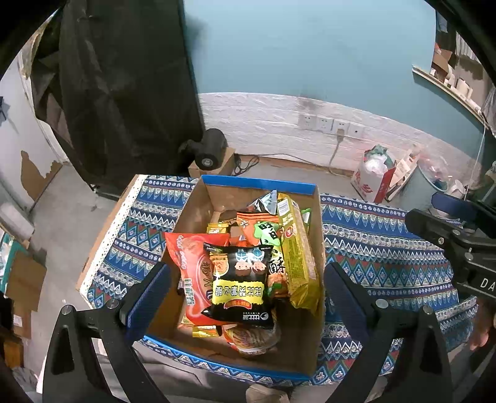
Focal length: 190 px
the long yellow pack compared to the patterned cloth, nearer: long yellow pack
the long yellow pack width across (cm): 4.0
